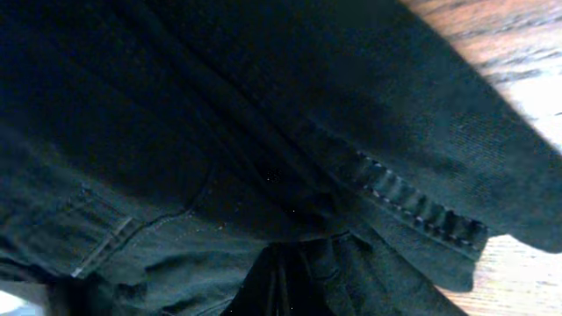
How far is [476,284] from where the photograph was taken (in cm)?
9.6

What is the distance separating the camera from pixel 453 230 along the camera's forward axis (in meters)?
0.084

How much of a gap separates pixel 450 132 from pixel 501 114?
11 mm

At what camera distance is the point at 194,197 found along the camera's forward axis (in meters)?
0.098

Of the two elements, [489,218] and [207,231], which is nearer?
[489,218]

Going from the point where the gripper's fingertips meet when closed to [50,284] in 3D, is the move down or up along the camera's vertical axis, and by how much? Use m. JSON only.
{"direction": "down", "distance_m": 0.034}

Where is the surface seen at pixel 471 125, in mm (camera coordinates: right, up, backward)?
(47, 8, -69)

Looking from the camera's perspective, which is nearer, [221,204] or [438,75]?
[438,75]

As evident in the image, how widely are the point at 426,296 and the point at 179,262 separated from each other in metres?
0.103

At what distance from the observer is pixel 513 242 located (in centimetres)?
8.3

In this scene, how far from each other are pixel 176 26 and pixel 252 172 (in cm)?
4.7

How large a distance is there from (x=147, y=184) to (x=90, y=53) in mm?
45

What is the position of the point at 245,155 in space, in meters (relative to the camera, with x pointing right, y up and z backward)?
(-0.011, 0.000, -0.091)

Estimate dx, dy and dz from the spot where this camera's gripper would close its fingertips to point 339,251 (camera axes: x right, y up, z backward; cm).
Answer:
(2.2, 0.1, -0.7)

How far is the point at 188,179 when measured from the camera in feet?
0.319

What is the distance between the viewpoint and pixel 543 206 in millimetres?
73

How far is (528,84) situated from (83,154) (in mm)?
130

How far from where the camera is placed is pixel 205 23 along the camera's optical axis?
0.242ft

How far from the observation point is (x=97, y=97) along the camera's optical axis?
0.296ft

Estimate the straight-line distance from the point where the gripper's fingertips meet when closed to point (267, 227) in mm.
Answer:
12

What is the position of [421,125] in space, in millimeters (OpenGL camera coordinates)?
(36, 8, -72)

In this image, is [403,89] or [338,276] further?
[338,276]

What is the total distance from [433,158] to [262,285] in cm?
5.5

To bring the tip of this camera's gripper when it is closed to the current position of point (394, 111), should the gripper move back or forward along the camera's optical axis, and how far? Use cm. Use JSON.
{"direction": "back", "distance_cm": 2.3}

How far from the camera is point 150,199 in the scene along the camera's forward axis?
0.102 metres
